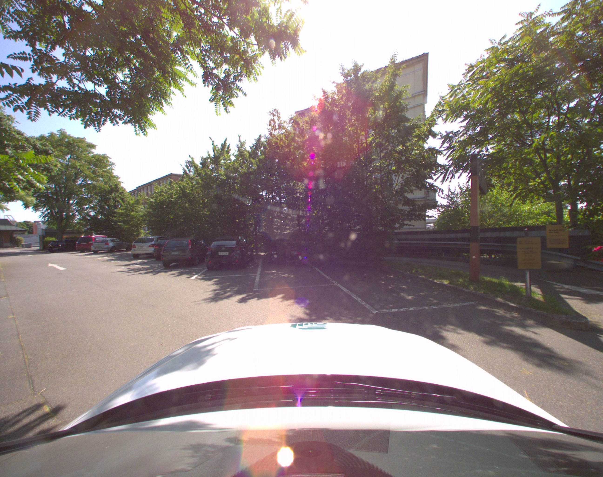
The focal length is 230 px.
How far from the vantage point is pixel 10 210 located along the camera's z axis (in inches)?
698

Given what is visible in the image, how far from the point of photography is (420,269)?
750 centimetres

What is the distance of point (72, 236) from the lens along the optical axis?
31.1 meters

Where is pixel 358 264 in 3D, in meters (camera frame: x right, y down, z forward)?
(2.40, 1.23, 10.21)

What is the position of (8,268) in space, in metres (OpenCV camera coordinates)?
(-16.87, 1.77, 12.81)

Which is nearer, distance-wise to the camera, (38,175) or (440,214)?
(38,175)

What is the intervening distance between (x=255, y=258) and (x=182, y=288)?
290 inches

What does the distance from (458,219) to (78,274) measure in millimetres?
22002

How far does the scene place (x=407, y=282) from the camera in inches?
262

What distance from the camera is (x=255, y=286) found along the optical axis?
674 centimetres

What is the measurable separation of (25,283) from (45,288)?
2.26 m

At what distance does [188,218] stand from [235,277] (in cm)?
1154

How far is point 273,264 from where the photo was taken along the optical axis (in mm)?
11378

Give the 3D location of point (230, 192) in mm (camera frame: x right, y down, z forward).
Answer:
(-5044, -2952, 15104)

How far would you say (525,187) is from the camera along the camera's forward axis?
33.0ft

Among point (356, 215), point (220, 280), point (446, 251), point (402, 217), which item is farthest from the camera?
point (446, 251)

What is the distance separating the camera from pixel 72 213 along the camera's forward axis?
2935cm

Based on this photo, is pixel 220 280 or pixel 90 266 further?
pixel 90 266

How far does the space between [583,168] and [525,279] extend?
420cm

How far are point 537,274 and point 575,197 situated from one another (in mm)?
2974

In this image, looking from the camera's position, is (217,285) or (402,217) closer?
(217,285)

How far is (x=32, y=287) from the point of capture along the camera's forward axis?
7875mm

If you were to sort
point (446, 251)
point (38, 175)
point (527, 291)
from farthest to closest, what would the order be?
point (446, 251) → point (38, 175) → point (527, 291)
